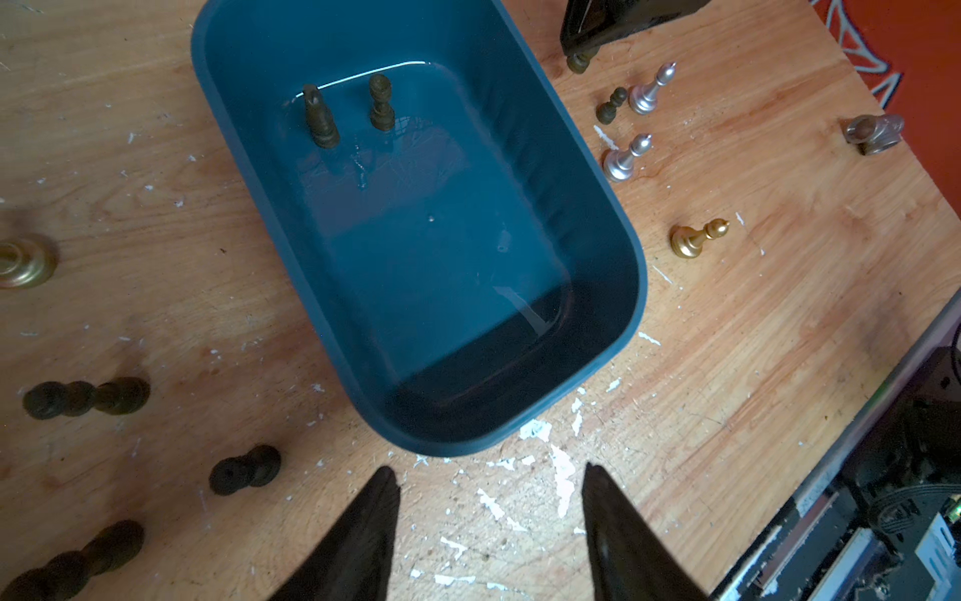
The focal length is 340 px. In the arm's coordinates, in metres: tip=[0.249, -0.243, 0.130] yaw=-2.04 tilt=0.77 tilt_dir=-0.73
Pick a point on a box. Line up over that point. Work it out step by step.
Box: at (639, 271)
Going straight down, the gripper lands at: (457, 453)
Gap right in the picture ≈ 0.095 m
Gap up in the picture ≈ 0.081 m
Picture right, in the arm's axes = (cos(yaw), sin(yaw)) = (cos(-2.04), sin(-2.04)) = (-0.452, -0.892)
Picture up, in the arm's axes = (-sin(yaw), cos(yaw)) = (0.892, -0.452)
Move = gap right * picture right + gap up * picture up = 0.095 * (-0.452, -0.892) + 0.081 * (0.892, -0.452) = (0.029, -0.121) m
New position = tip + move = (0.249, -0.243) + (0.029, -0.121) = (0.278, -0.364) m
Distance to move = sqrt(0.029^2 + (-0.121)^2) = 0.124 m
Lined up before moving (within 0.02 m)? 0.124 >= 0.02, so no
